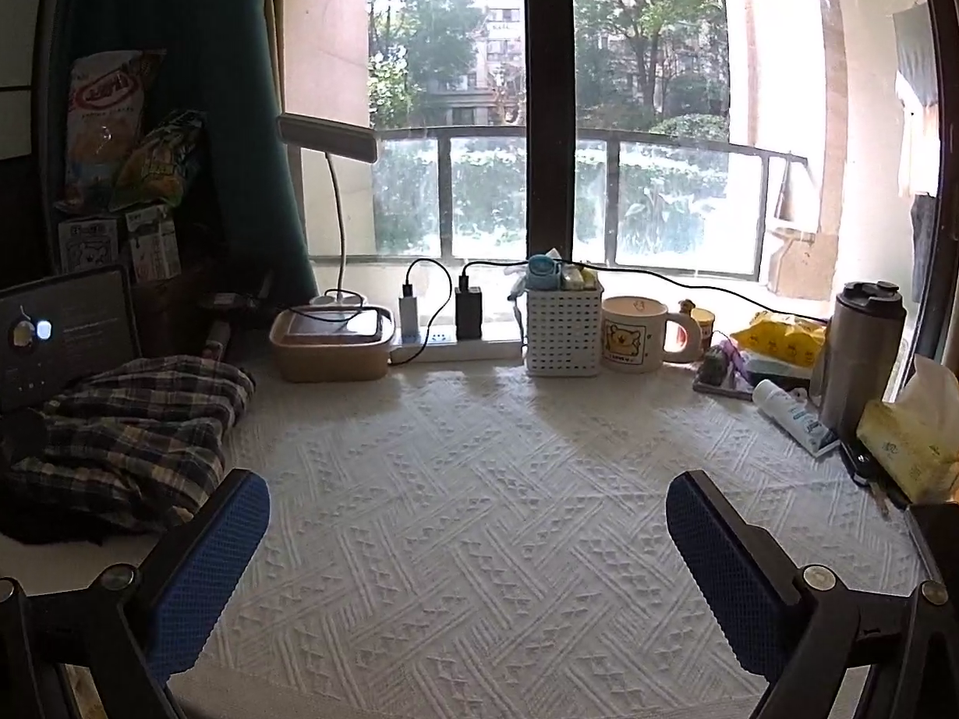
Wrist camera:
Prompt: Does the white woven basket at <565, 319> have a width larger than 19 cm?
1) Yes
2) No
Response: 2)

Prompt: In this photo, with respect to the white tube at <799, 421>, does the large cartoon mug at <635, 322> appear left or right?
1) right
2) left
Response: 2)

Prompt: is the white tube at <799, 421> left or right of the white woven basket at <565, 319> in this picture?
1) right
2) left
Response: 1)

